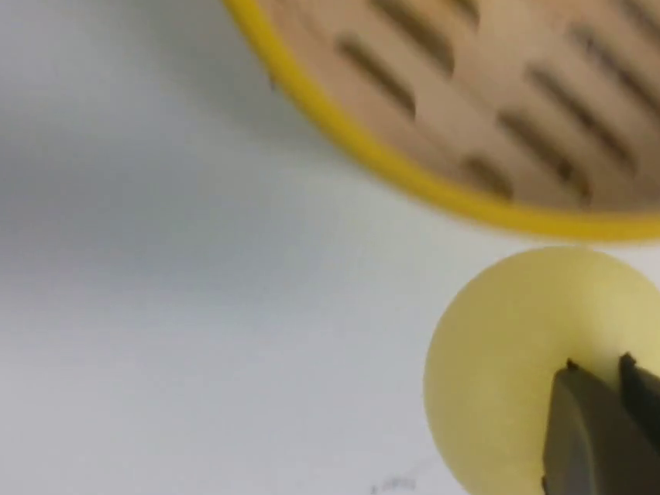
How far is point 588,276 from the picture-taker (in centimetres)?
13.0

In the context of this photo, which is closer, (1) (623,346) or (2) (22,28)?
(1) (623,346)

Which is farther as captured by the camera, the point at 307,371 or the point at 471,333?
the point at 307,371

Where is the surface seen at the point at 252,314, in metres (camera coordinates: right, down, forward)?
(-0.028, 0.024, 0.252)

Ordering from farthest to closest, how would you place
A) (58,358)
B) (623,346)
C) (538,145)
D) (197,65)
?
1. (58,358)
2. (197,65)
3. (538,145)
4. (623,346)

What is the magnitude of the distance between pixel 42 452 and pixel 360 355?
129 mm

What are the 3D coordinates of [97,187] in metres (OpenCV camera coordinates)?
(-0.083, -0.021, 0.250)

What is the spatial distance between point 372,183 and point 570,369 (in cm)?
13.2

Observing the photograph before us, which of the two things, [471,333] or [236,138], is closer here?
[471,333]

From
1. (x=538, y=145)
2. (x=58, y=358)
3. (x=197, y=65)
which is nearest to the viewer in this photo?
(x=538, y=145)

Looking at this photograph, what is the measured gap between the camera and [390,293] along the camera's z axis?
246mm

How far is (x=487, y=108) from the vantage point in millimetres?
205

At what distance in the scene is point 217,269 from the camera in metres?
0.25

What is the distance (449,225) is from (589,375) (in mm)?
132

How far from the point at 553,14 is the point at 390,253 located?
0.301ft

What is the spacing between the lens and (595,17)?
192 mm

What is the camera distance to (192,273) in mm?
252

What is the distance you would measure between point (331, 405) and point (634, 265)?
115 millimetres

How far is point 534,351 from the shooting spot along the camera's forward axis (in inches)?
4.94

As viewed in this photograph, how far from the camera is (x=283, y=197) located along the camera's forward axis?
0.24 m

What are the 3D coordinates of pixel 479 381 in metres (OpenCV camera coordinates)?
(0.028, 0.025, 0.131)

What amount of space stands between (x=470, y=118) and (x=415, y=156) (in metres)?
0.02

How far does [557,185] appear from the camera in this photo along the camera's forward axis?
20.7 centimetres
